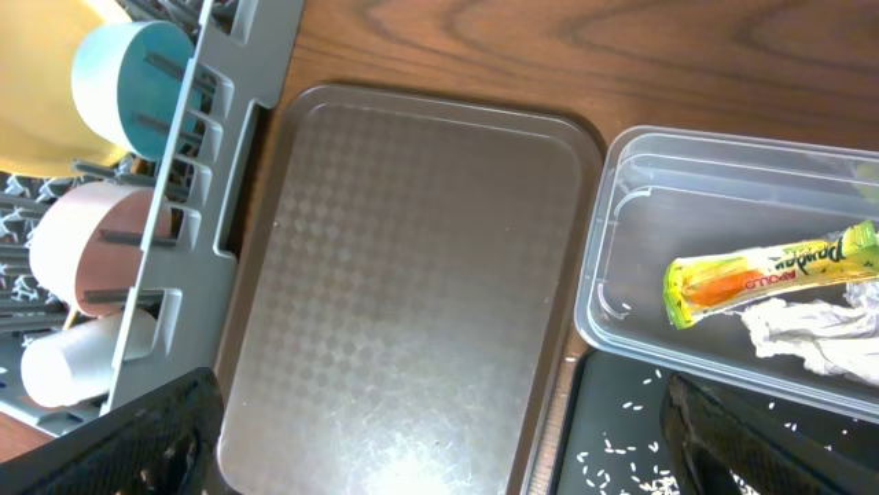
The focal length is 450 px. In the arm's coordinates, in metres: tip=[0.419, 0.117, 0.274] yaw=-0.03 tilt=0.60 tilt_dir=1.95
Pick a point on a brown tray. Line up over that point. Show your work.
Brown tray: pixel (411, 275)
Spot straight below the gripper: (527, 329)
Error right in the image ≈ -0.099 m
Error up in the image ≈ 0.044 m
Image right, in the arm's axes = (cos(yaw), sin(yaw)) = (cos(-0.03), sin(-0.03)) = (1.000, -0.030)
Image up, in the arm's axes = (-sin(yaw), cos(yaw)) = (0.030, 1.000)
Move = error right × image right + error up × image up = -0.099 × (1.000, -0.030) + 0.044 × (0.030, 1.000) = (-0.098, 0.047) m
New position = tip + move = (0.419, 0.117) + (-0.098, 0.047) = (0.321, 0.164) m
Distance to move = √((-0.098)² + 0.047²) = 0.109 m
Lined up to begin with (within 0.02 m)? 0.109 ≥ 0.02, so no
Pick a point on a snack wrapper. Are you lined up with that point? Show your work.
Snack wrapper: pixel (769, 266)
Spot straight below the gripper: (527, 329)
Error right in the image ≈ 0.164 m
Error up in the image ≈ 0.047 m
Image right, in the arm's axes = (cos(yaw), sin(yaw)) = (cos(-0.03), sin(-0.03)) = (1.000, -0.030)
Image up, in the arm's axes = (-sin(yaw), cos(yaw)) = (0.030, 1.000)
Move = error right × image right + error up × image up = 0.164 × (1.000, -0.030) + 0.047 × (0.030, 1.000) = (0.165, 0.042) m
New position = tip + move = (0.419, 0.117) + (0.165, 0.042) = (0.584, 0.159) m
Distance to move = √(0.165² + 0.042²) = 0.170 m
Lined up (within 0.02 m)? 0.170 ≥ 0.02, so no
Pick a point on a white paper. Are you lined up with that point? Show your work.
White paper: pixel (812, 337)
Spot straight below the gripper: (527, 329)
Error right in the image ≈ 0.184 m
Error up in the image ≈ 0.001 m
Image right, in the arm's axes = (cos(yaw), sin(yaw)) = (cos(-0.03), sin(-0.03)) = (1.000, -0.030)
Image up, in the arm's axes = (-sin(yaw), cos(yaw)) = (0.030, 1.000)
Move = error right × image right + error up × image up = 0.184 × (1.000, -0.030) + 0.001 × (0.030, 1.000) = (0.184, -0.005) m
New position = tip + move = (0.419, 0.117) + (0.184, -0.005) = (0.603, 0.112) m
Distance to move = √(0.184² + (-0.005)²) = 0.184 m
Lined up (within 0.02 m)? 0.184 ≥ 0.02, so no
